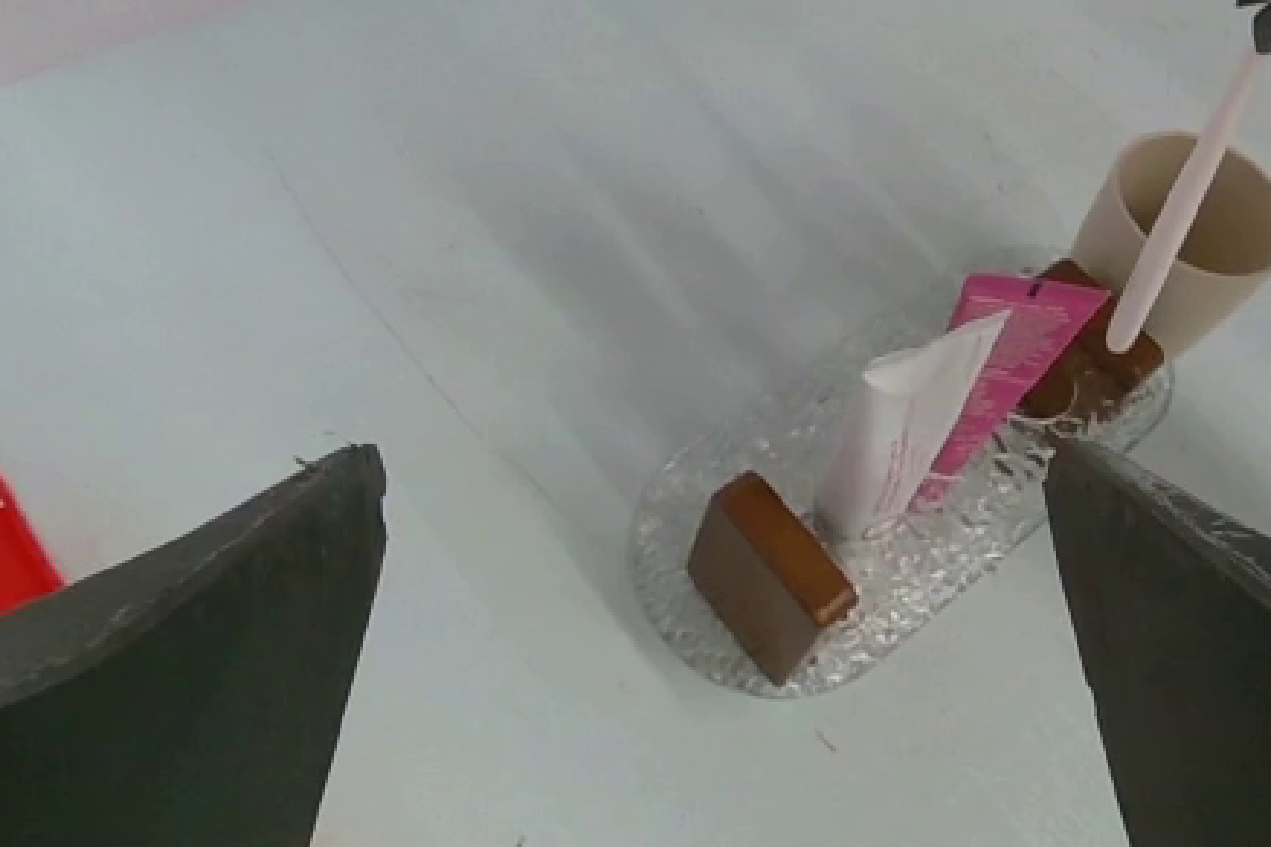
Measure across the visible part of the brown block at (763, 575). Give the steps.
Actual size ≈ 5.7 cm
Edge pixels: (707, 513), (818, 636)
Size in the image = √((818 - 707)² + (636 - 513)²) = 166 px
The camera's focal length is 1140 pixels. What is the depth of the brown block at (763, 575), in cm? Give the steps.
Distance from the camera = focal length · actual size / size in the image = 1140 · 5.7 / 166 = 39.1 cm
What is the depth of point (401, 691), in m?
0.41
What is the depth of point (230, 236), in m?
0.51
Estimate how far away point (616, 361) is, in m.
0.50
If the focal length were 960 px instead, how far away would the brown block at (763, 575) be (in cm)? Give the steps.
Distance from the camera = focal length · actual size / size in the image = 960 · 5.7 / 166 = 33.0 cm
